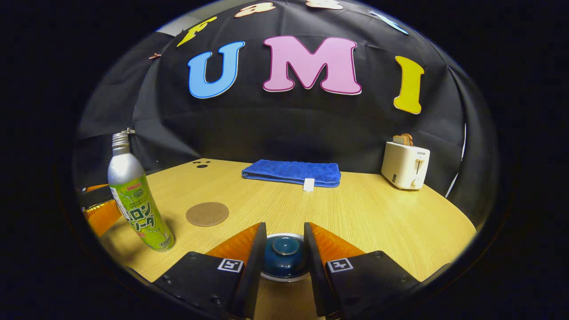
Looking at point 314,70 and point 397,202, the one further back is point 314,70.
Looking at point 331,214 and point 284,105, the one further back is point 284,105.
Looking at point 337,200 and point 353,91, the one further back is point 353,91.
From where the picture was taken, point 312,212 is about 29.2 cm away.
